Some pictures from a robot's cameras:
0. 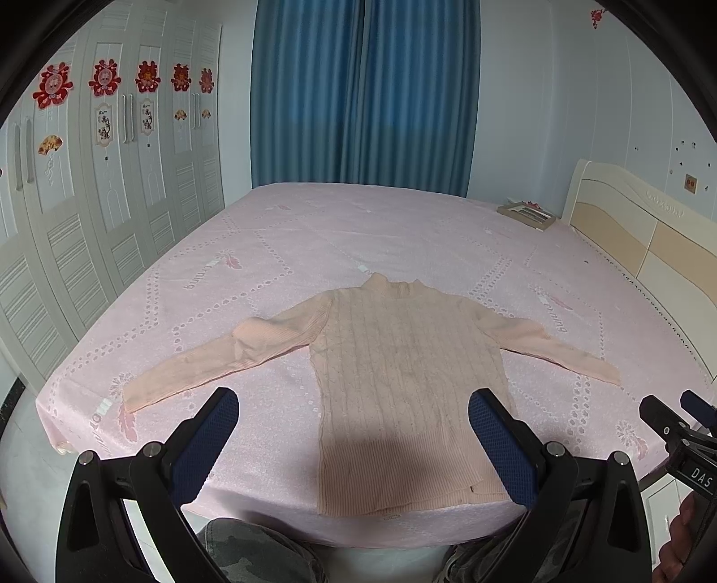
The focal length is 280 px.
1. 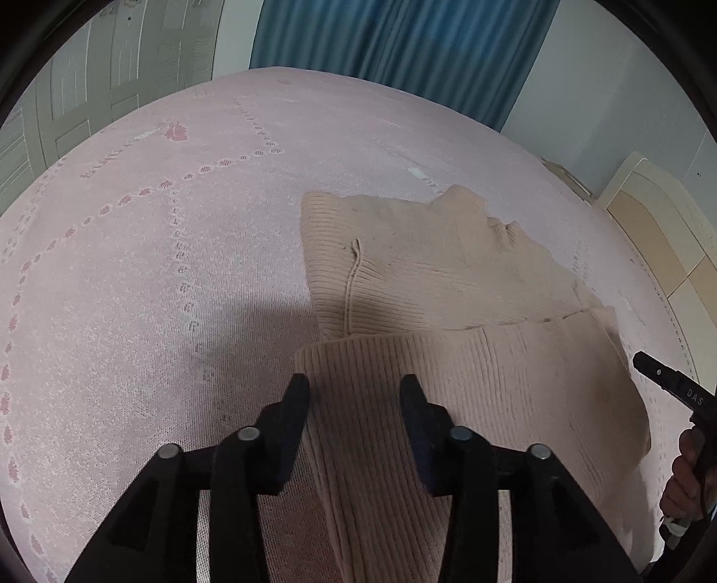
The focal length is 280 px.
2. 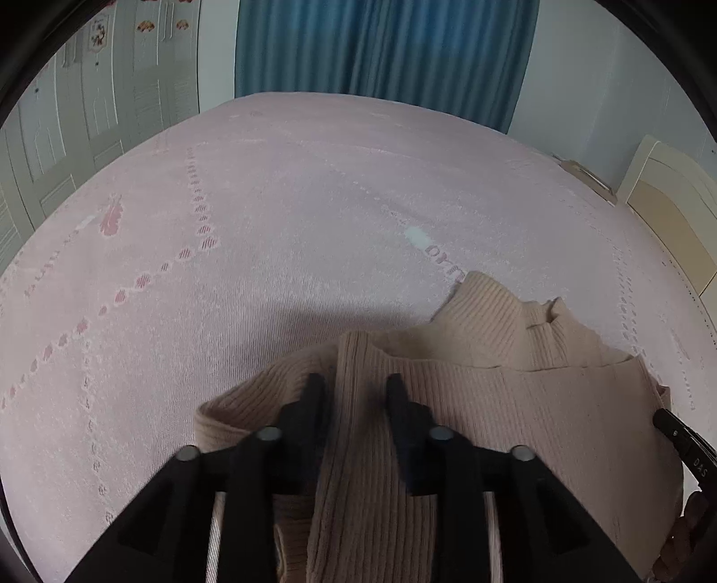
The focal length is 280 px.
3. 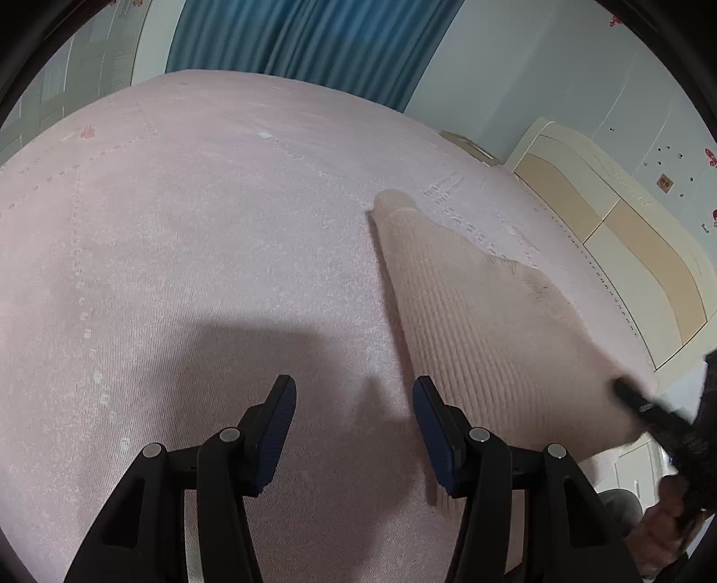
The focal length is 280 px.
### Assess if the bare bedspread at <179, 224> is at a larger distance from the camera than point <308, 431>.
Yes.

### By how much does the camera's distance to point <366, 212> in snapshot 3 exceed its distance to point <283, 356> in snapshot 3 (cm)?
About 14.9 cm.

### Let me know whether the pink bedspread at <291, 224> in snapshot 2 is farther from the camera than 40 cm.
No.

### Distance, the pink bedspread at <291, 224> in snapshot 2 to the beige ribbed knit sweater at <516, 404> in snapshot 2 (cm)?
About 23.9 cm.

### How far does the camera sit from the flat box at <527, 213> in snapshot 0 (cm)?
About 147.2 cm.

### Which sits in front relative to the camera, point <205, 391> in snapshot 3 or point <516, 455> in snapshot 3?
Point <516, 455> in snapshot 3.

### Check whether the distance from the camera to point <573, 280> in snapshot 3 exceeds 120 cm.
No.

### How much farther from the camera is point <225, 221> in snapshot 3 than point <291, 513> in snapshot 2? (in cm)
13.6 cm.

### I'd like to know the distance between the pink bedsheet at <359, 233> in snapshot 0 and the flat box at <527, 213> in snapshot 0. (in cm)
About 127.7 cm.

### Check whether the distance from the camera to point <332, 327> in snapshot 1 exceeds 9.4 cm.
Yes.

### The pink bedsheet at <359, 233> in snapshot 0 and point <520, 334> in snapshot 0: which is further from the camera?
The pink bedsheet at <359, 233> in snapshot 0.

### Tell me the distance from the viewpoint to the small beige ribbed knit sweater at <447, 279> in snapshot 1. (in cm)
About 20.2 cm.

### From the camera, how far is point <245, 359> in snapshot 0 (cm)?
About 46.9 cm.

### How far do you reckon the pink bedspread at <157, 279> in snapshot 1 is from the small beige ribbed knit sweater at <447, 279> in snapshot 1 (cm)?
About 21.5 cm.

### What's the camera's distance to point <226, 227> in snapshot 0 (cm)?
About 100.9 cm.

